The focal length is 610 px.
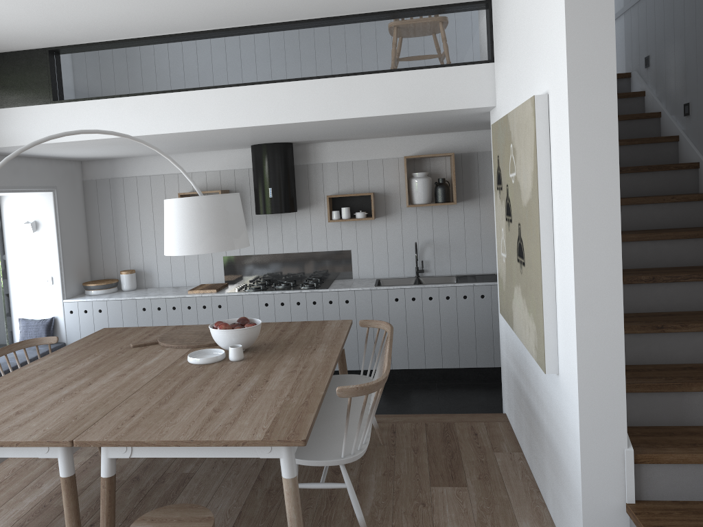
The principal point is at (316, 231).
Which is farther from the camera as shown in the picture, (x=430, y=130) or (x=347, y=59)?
(x=430, y=130)

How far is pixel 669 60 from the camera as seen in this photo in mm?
4150

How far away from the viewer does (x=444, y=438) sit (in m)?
3.96

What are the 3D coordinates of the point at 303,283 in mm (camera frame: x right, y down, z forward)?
(-122, 506, 5899)

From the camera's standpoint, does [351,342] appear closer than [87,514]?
No

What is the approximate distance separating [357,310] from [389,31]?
8.39 feet

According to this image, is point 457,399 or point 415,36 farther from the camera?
point 457,399

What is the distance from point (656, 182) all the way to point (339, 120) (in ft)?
6.84

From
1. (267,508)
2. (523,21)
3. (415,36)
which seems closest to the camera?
(523,21)

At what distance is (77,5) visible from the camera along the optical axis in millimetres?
3569

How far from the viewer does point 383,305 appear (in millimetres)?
5570

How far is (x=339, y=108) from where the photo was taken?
164 inches

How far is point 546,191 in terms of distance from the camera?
2620mm

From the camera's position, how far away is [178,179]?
636 centimetres

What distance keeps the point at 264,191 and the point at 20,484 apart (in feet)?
10.3

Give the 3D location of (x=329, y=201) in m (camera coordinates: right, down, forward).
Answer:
(0.13, -0.29, 5.98)

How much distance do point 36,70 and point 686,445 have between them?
4575 mm

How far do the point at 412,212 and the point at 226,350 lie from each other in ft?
9.70

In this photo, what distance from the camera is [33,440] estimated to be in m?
2.42

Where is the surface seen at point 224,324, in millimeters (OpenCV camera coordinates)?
(-532, 542, 3528)

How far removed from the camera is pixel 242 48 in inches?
170

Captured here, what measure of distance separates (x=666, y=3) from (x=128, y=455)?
14.2 feet

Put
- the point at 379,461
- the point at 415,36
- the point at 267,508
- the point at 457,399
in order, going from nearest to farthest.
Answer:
the point at 267,508 → the point at 379,461 → the point at 415,36 → the point at 457,399
